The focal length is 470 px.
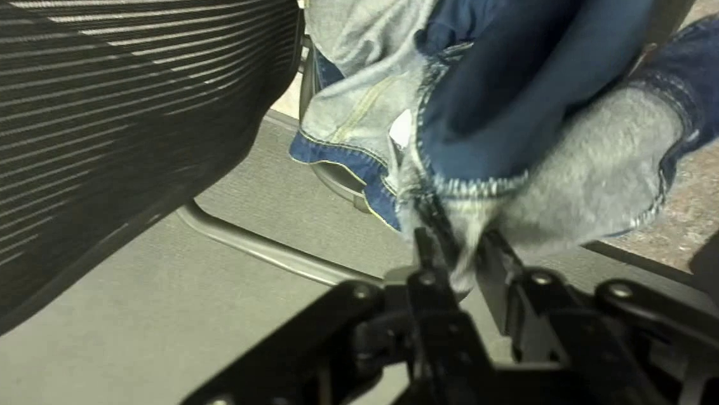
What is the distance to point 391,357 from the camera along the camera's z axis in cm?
12.4

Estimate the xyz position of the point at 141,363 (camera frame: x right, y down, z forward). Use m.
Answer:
(-0.913, 0.676, 1.978)

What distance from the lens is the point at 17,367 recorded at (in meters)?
2.121

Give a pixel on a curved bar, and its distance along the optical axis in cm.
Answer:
(265, 246), 55.0 cm

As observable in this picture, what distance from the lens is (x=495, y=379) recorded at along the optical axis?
0.082m

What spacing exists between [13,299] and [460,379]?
1.309 feet

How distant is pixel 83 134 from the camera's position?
0.343m

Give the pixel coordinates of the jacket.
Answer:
(392, 97)

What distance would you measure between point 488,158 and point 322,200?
1.221 metres

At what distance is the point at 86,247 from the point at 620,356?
16.62 inches

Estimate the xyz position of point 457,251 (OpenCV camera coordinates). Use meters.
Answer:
(0.036, 0.018, 0.170)

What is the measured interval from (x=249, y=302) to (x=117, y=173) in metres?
1.361

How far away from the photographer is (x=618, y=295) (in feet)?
0.379

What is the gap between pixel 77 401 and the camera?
7.152 ft

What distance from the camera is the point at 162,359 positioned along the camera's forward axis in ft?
6.364

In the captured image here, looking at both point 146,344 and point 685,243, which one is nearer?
point 685,243

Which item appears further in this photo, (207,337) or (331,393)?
(207,337)

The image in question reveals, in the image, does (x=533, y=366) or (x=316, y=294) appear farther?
(x=316, y=294)

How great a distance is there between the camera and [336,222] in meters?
1.407
